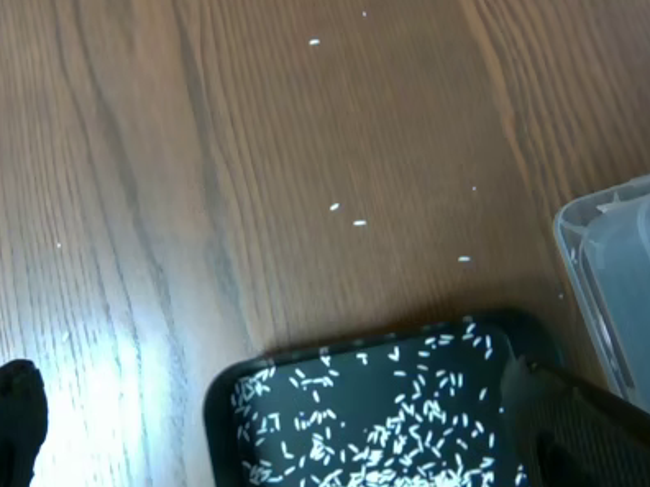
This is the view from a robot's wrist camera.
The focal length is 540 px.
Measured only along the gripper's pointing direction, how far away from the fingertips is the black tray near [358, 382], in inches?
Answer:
6.4
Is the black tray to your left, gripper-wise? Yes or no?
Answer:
No
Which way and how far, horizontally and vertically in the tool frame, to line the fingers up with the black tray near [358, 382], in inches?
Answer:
right: 2.1 / down: 6.4
